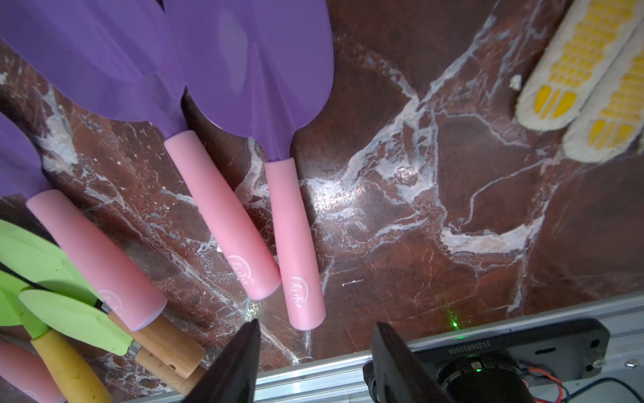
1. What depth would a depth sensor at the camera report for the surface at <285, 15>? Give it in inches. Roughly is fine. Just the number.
4
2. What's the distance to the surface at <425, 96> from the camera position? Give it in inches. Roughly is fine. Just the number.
5
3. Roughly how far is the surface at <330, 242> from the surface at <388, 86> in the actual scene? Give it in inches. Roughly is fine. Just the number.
4
